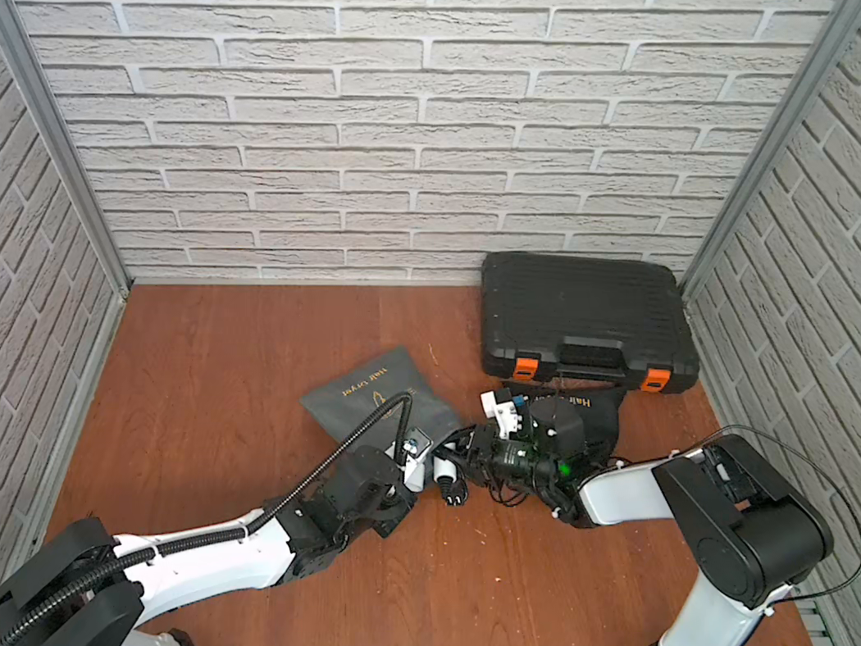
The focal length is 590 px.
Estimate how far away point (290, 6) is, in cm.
85.4
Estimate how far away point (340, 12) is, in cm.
85.8
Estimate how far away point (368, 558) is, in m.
0.873
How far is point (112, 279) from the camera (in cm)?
121.7
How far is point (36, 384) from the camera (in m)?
0.961
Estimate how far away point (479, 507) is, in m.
0.927
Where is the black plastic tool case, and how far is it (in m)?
(637, 325), 1.069 m
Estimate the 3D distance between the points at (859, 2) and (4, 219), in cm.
124.1
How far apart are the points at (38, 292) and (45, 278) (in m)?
0.035
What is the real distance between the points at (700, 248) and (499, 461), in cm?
69.1
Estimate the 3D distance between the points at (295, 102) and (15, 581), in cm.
78.3
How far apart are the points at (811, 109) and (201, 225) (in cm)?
105.7
